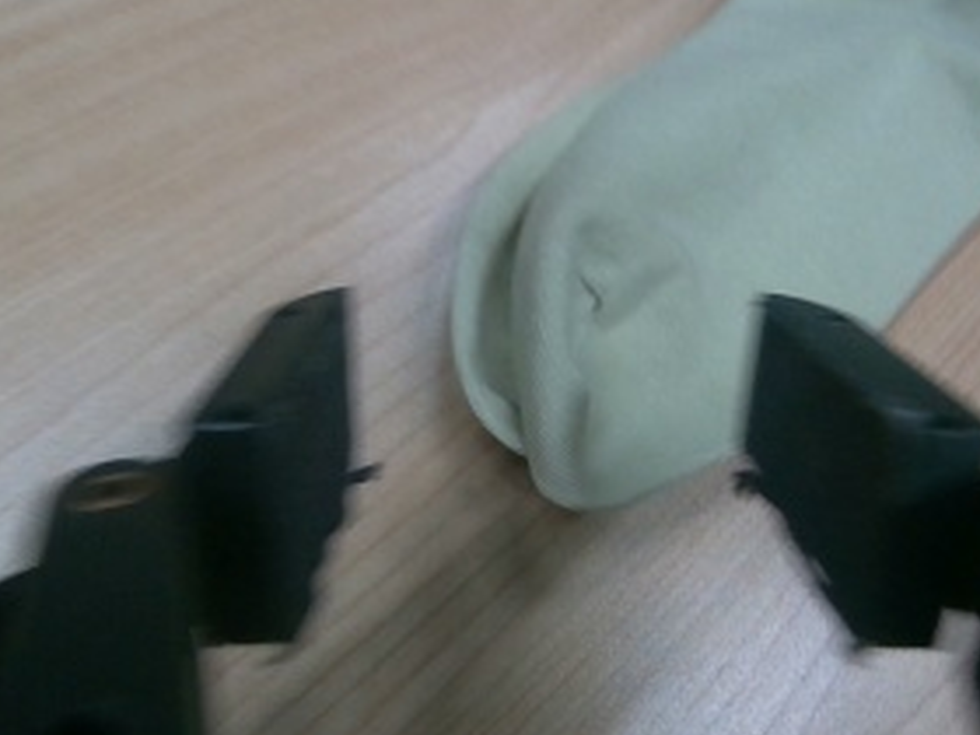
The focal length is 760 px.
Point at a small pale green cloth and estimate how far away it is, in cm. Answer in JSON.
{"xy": [785, 166], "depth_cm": 16.1}
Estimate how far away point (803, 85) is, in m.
0.17
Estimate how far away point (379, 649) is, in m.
0.12
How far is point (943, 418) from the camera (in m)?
0.07
